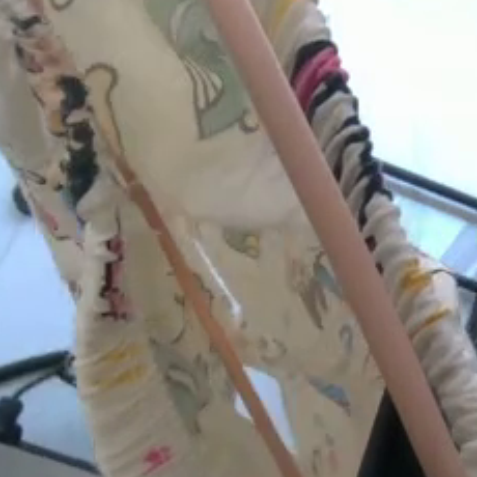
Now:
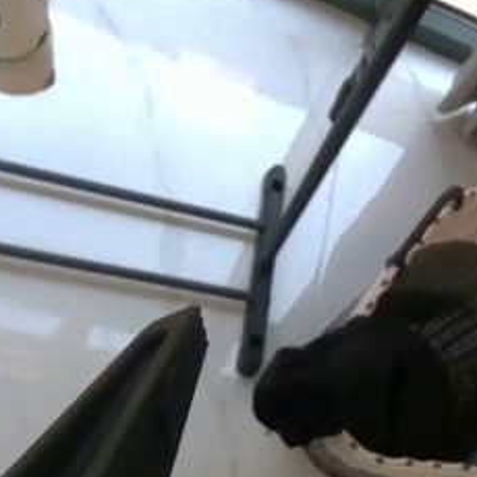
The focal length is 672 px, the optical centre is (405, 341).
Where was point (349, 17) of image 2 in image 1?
out of view
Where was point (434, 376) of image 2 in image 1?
out of view
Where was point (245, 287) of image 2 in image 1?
out of view
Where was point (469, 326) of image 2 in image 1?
out of view
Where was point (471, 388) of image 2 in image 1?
out of view
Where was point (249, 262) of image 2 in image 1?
out of view
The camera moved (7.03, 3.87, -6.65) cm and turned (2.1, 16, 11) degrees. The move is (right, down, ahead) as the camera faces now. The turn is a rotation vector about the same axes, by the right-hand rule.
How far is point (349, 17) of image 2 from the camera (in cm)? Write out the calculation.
In image 1: out of view, so can't triangulate
Depth by eye ~ 133.7 cm
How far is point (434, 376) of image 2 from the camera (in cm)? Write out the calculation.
In image 1: out of view, so can't triangulate
Depth by eye ~ 119.9 cm
